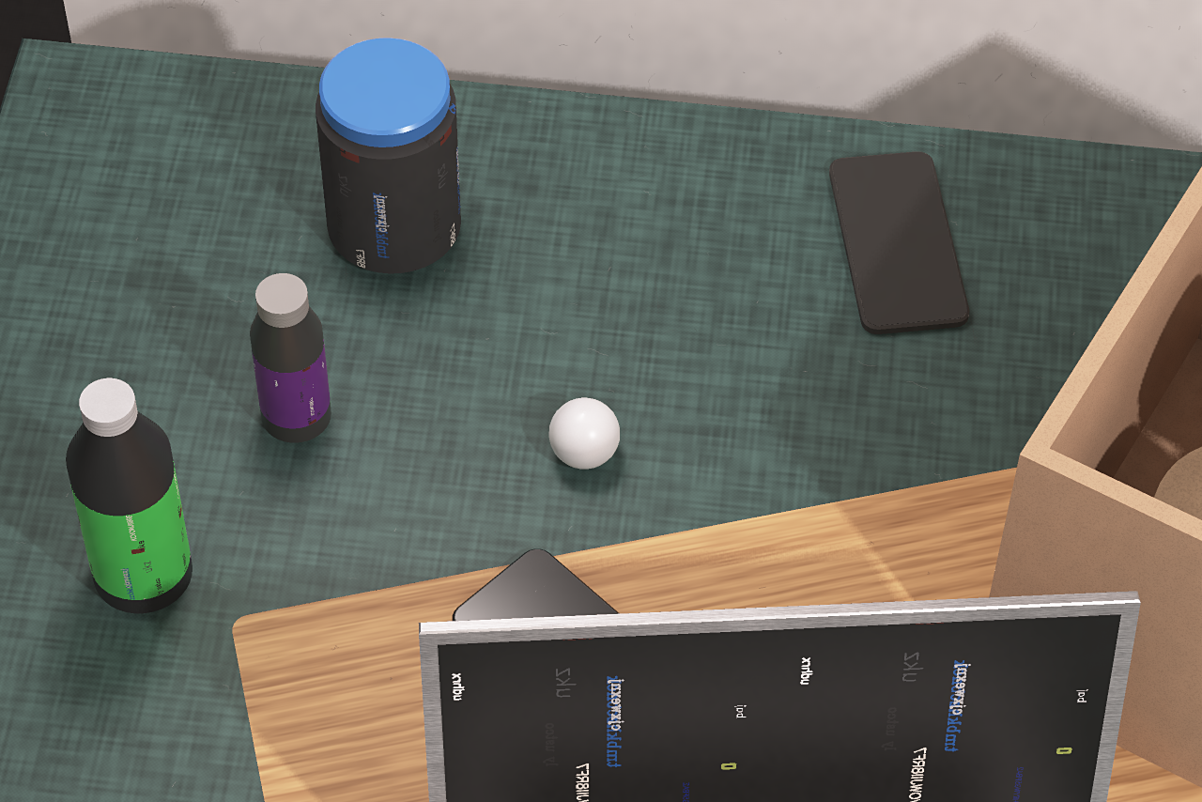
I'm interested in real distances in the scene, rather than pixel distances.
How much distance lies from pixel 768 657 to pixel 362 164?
0.468 metres

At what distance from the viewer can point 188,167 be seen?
6.378 ft

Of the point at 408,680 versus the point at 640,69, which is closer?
the point at 408,680

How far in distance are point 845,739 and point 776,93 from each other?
0.714 metres

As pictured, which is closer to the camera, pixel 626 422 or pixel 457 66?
pixel 626 422

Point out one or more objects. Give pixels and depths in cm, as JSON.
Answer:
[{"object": "bottle", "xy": [289, 361], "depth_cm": 175.0}]

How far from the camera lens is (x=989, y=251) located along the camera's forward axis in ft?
6.267

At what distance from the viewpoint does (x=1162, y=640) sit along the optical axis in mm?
1599

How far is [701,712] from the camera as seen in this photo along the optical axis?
59.95 inches

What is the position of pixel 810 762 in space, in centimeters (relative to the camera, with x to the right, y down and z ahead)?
(10.9, 18.8, 155.4)

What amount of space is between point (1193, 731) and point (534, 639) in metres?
0.401

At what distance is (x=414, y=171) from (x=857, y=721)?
1.572 feet

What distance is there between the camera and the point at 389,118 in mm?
1790

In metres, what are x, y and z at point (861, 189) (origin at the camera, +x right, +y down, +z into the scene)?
(0.168, -0.137, 1.929)

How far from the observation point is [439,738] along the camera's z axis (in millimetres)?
1525

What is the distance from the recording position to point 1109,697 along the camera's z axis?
153.4cm

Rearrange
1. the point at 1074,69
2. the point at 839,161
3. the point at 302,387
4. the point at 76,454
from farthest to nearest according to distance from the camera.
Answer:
the point at 1074,69 > the point at 839,161 > the point at 302,387 > the point at 76,454

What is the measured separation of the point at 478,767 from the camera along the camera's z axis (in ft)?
5.056
